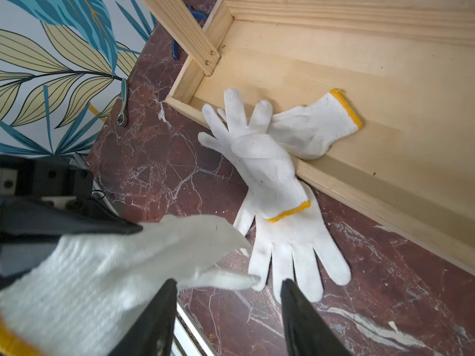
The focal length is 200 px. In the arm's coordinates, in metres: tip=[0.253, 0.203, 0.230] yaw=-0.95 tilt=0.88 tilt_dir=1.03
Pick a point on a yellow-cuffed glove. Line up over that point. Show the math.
Yellow-cuffed glove: pixel (101, 277)
Spot straight below the gripper: (294, 262)
Error right in the picture ≈ -0.084 m
Error up in the picture ≈ 0.000 m
Picture right, in the arm's axes = (cos(yaw), sin(yaw)) = (cos(-0.95), sin(-0.95)) = (0.582, -0.813)
Picture up, in the arm's axes = (-sin(yaw), cos(yaw)) = (0.813, 0.582)
Move = error right × picture right + error up × picture up = -0.084 × (0.582, -0.813) + 0.000 × (0.813, 0.582) = (-0.049, 0.068) m
Goal = tip + move = (0.253, 0.203) + (-0.049, 0.068) = (0.204, 0.271) m
Length of the move = √((-0.049)² + 0.068²) = 0.084 m
Lined up before the move (within 0.02 m)? 0.084 ≥ 0.02, so no
